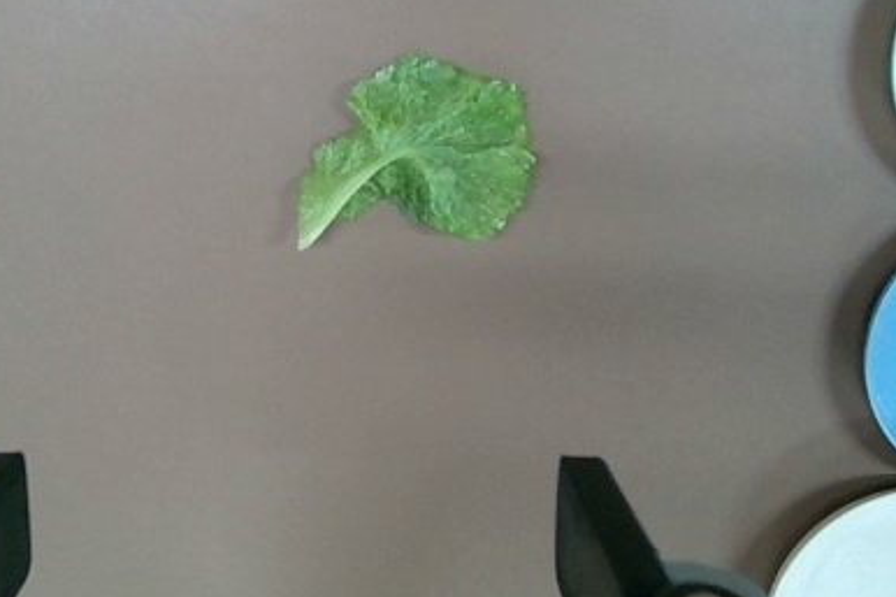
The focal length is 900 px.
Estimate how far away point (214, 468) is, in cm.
64.3
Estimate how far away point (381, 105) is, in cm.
59.3
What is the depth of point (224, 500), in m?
0.646
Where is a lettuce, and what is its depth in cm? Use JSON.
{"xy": [437, 145], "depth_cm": 58.8}
